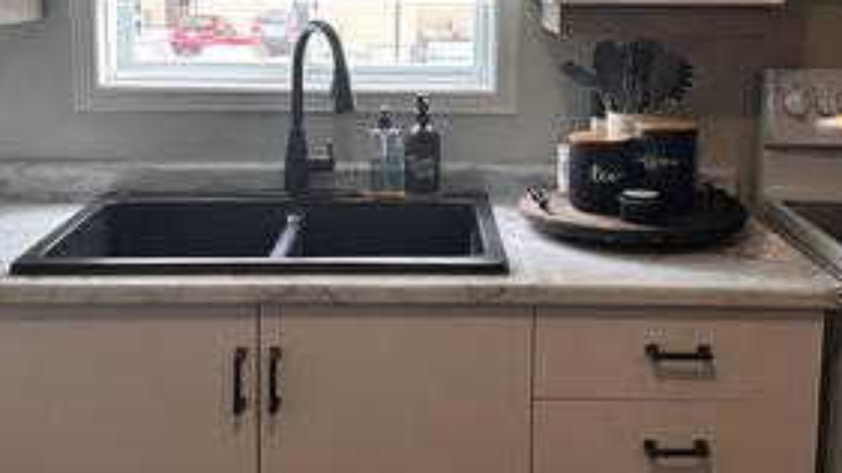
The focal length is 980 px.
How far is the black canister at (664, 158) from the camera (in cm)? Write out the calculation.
Edges: (667, 116), (667, 213)
Actual size ~ 18.5 cm
Size in pixels = 213 - 116 = 97 px
Depth = focal length * actual size / size in pixels = 980 * 18.5 / 97 = 186.9 cm
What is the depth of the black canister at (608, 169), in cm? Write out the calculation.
Edges: (604, 136), (604, 215)
Actual size ~ 15.1 cm
Size in pixels = 215 - 136 = 79 px
Depth = focal length * actual size / size in pixels = 980 * 15.1 / 79 = 187.3 cm
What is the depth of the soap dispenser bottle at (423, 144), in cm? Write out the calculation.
Edges: (423, 95), (423, 194)
Actual size ~ 21.1 cm
Size in pixels = 194 - 95 = 99 px
Depth = focal length * actual size / size in pixels = 980 * 21.1 / 99 = 208.9 cm
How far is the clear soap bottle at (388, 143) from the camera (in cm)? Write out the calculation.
Edges: (385, 104), (384, 193)
Actual size ~ 19.1 cm
Size in pixels = sqrt((385 - 384)**2 + (193 - 104)**2) = 89 px
Depth = focal length * actual size / size in pixels = 980 * 19.1 / 89 = 210.3 cm
